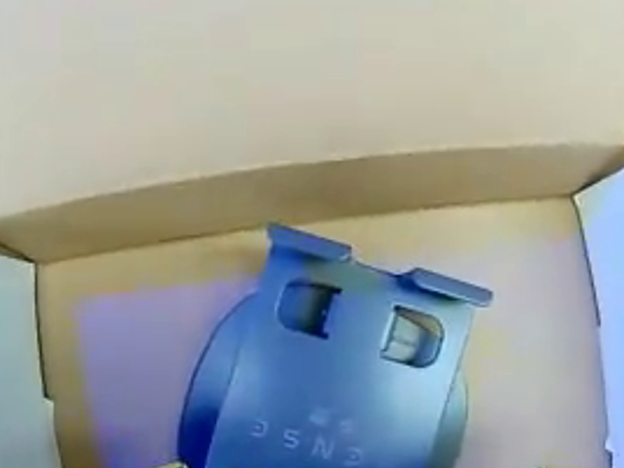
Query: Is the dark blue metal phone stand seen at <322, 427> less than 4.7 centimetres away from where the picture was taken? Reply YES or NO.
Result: NO
